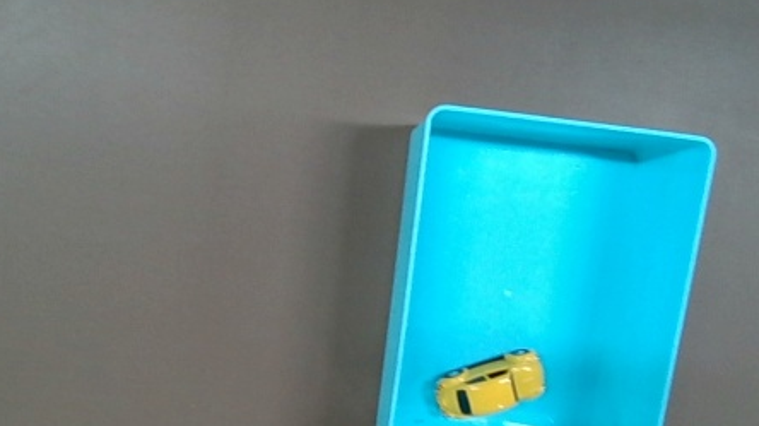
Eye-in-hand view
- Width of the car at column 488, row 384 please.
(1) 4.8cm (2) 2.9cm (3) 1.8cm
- 1
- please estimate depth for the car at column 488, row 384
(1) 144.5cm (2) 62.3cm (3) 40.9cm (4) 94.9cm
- 2
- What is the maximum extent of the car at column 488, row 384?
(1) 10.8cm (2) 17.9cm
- 1
